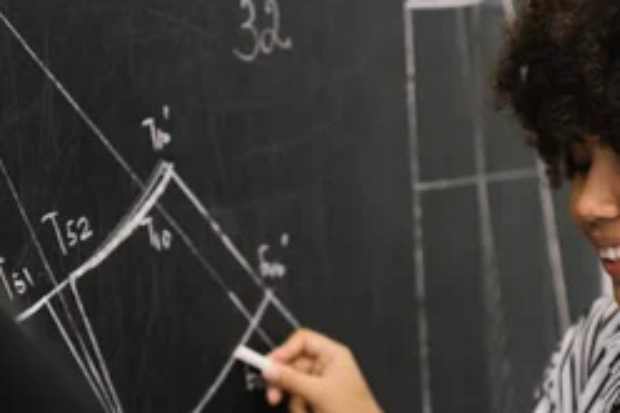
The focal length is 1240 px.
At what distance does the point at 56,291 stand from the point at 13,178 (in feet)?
0.33

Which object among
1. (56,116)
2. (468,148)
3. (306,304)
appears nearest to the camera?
(56,116)

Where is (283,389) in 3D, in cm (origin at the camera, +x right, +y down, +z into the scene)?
(-3, 19, 126)

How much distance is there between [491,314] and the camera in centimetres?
162

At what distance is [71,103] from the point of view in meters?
1.10

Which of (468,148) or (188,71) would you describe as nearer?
(188,71)

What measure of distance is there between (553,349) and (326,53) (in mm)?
614

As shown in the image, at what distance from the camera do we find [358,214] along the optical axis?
1415 millimetres

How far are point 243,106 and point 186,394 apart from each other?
0.97 ft

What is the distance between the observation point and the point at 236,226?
1.25 metres

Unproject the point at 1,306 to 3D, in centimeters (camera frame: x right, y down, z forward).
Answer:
(-25, 8, 100)

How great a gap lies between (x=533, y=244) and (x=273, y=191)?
21.5 inches

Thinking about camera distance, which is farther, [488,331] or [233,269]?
[488,331]

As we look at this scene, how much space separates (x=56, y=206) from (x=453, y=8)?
69 cm

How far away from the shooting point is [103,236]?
3.68ft

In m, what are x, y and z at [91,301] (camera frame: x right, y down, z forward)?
(-0.19, 0.08, 1.10)

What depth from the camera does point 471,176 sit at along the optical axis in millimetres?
1603

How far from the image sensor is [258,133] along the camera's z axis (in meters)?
1.28

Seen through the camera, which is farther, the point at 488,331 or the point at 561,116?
the point at 488,331

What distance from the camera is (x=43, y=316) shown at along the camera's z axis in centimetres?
105

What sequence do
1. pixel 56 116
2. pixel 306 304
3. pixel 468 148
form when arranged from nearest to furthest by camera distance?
pixel 56 116
pixel 306 304
pixel 468 148

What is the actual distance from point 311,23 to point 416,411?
0.48 m

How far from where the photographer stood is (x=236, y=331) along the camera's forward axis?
4.10 ft
